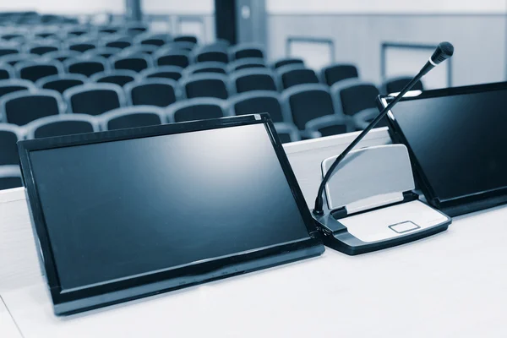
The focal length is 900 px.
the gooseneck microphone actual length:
39 cm
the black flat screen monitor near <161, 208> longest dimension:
50 cm
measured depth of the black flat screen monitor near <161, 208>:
167 cm
